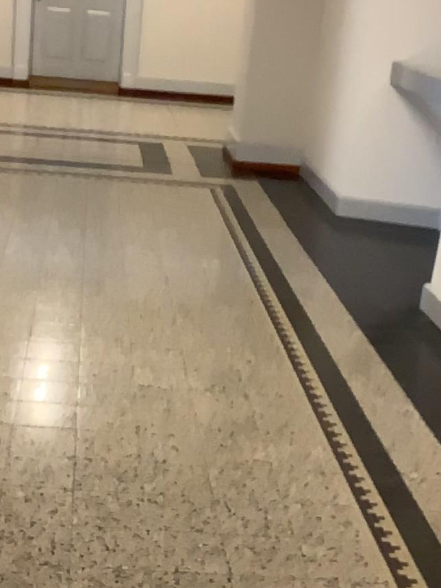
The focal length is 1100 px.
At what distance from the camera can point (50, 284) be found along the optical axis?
15.9 ft

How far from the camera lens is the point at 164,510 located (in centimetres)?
302

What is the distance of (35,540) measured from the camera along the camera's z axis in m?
2.78

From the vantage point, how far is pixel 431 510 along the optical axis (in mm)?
3178

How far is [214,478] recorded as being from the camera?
3.24m

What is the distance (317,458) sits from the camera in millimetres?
3449
